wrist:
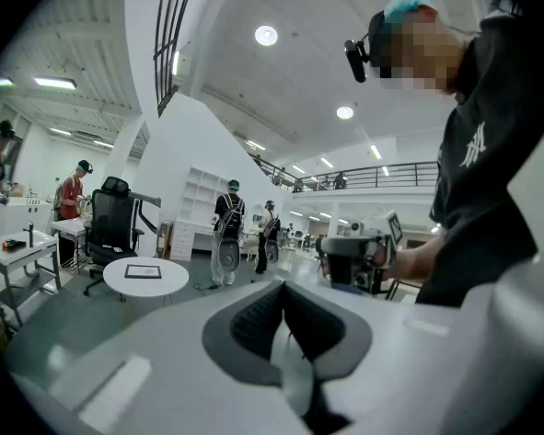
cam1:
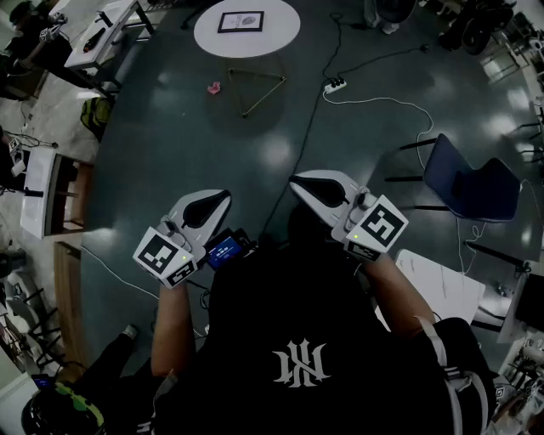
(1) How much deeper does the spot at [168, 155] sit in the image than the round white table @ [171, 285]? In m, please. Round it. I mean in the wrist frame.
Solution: 1.8
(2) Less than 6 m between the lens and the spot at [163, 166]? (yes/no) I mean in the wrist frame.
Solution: yes
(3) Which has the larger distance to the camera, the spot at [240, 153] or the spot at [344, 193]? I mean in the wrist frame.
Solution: spot at [344, 193]
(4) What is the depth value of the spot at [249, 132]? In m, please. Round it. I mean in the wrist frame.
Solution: 6.1
